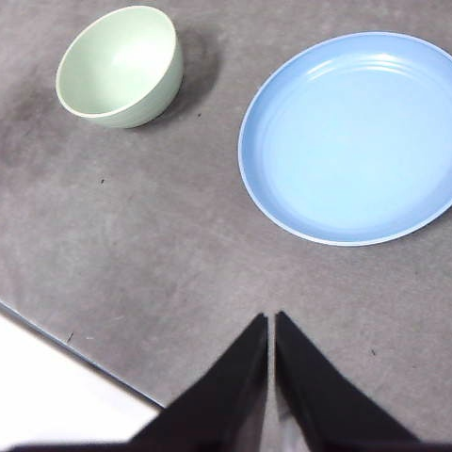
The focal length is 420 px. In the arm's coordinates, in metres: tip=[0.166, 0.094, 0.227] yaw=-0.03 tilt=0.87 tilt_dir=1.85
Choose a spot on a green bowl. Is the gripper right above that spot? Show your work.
Green bowl: pixel (120, 65)
Spot straight below the gripper: (366, 386)
Offset right in the picture ≈ -0.234 m
Offset up in the picture ≈ 0.333 m
Picture right, in the arm's axes = (cos(yaw), sin(yaw)) = (cos(-0.03), sin(-0.03)) = (1.000, -0.030)
Picture up, in the arm's axes = (-sin(yaw), cos(yaw)) = (0.030, 1.000)
Move = offset right * picture right + offset up * picture up = -0.234 * (1.000, -0.030) + 0.333 * (0.030, 1.000) = (-0.224, 0.340) m
Goal = tip + move = (0.166, 0.094) + (-0.224, 0.340) = (-0.058, 0.434) m
Distance to move = sqrt((-0.224)^2 + 0.340^2) = 0.407 m
Lined up (within 0.02 m)? 0.407 >= 0.02, so no
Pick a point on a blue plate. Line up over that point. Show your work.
Blue plate: pixel (363, 136)
Spot straight below the gripper: (366, 386)
Offset right in the picture ≈ 0.016 m
Offset up in the picture ≈ 0.206 m
Picture right, in the arm's axes = (cos(yaw), sin(yaw)) = (cos(-0.03), sin(-0.03)) = (1.000, -0.030)
Picture up, in the arm's axes = (-sin(yaw), cos(yaw)) = (0.030, 1.000)
Move = offset right * picture right + offset up * picture up = 0.016 * (1.000, -0.030) + 0.206 * (0.030, 1.000) = (0.022, 0.206) m
Goal = tip + move = (0.166, 0.094) + (0.022, 0.206) = (0.188, 0.300) m
Distance to move = sqrt(0.022^2 + 0.206^2) = 0.207 m
Lined up before the move (within 0.02 m)? 0.207 >= 0.02, so no
